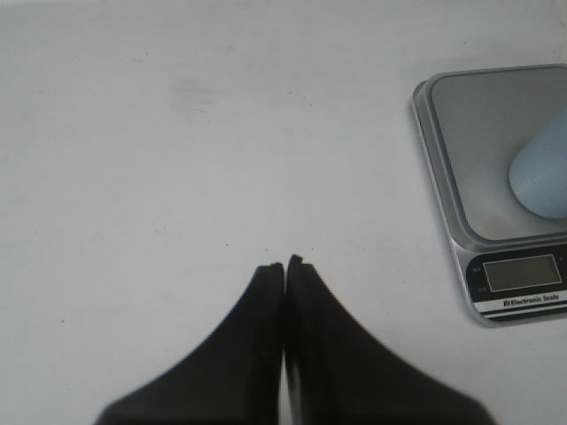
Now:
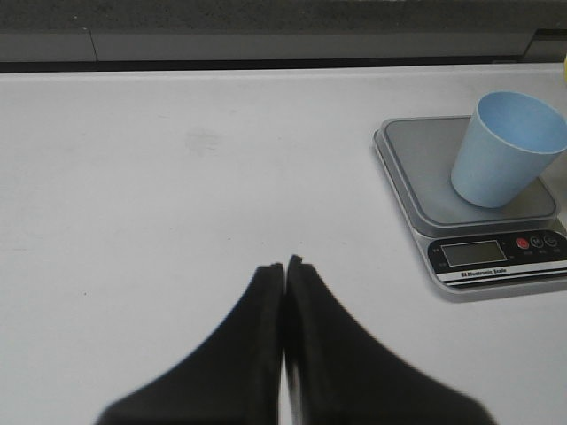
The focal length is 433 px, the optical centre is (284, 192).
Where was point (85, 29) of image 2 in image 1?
out of view
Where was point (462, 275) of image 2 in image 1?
[505, 304]
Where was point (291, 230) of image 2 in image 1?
[301, 231]
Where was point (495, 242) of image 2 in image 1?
[551, 257]
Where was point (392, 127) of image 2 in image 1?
[439, 88]
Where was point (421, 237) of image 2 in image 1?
[460, 250]
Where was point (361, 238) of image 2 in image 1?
[386, 241]
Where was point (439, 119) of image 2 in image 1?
[503, 73]
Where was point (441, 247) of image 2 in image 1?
[483, 265]
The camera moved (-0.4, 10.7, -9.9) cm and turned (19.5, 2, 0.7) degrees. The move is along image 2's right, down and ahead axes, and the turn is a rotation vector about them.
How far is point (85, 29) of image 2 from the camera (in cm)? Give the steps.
Match in image 1: out of view, so can't triangulate
Depth ~ 50.4 cm
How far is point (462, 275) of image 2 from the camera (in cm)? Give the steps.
Match in image 1: (505, 304)
Lens distortion: small
Without the rotation = (505, 304) rotated by (-19.5, -2, -0.7) degrees = (523, 477)
Disparity in y = 477 - 275 = 202 px
Pixels from centre = 477 - 192 = 285 px
Depth = (focal length * move down - pixels from centre * move ahead) / disparity = (433 * 10.7 - 285 * (-9.9)) / 202 = (4633.1 - (-2821.5)) / 202 = 7454.6 / 202 = 36.9 cm
